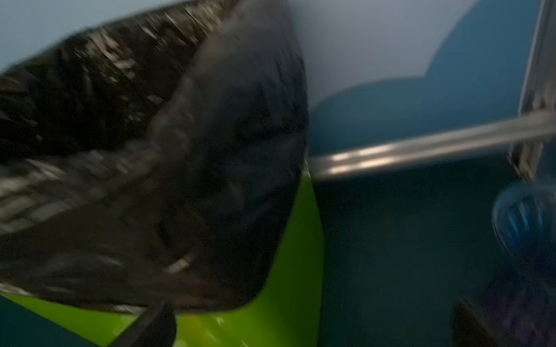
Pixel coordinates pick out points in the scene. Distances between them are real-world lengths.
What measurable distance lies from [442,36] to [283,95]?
1.041 feet

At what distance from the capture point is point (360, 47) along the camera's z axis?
1.413 feet

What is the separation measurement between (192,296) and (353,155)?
1.212 ft

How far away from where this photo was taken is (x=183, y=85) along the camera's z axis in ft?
0.553

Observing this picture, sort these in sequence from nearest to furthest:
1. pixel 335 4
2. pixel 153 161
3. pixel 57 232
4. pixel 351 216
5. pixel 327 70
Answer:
pixel 153 161, pixel 57 232, pixel 335 4, pixel 327 70, pixel 351 216

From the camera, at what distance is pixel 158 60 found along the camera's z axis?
40.8cm

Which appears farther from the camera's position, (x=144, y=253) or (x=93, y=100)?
(x=93, y=100)

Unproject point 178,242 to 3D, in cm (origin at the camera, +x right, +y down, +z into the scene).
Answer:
(-5.3, 3.4, 17.7)

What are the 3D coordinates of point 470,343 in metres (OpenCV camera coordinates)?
(0.055, 0.044, 0.085)

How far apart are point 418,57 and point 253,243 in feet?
1.227

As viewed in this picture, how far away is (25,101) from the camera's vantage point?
337mm

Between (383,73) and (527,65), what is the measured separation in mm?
218

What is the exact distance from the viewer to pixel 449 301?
0.402 metres

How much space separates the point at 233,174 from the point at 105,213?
0.224 feet

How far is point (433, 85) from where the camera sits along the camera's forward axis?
0.456 meters

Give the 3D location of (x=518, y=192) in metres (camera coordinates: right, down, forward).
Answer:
(0.200, 0.015, 0.236)

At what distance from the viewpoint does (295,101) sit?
261 mm

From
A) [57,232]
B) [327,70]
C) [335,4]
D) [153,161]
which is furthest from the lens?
[327,70]

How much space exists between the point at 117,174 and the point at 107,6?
0.395 meters

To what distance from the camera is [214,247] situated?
0.192 meters

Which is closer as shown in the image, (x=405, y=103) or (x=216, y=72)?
(x=216, y=72)

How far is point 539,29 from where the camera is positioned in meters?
0.377

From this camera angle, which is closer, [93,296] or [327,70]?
[93,296]
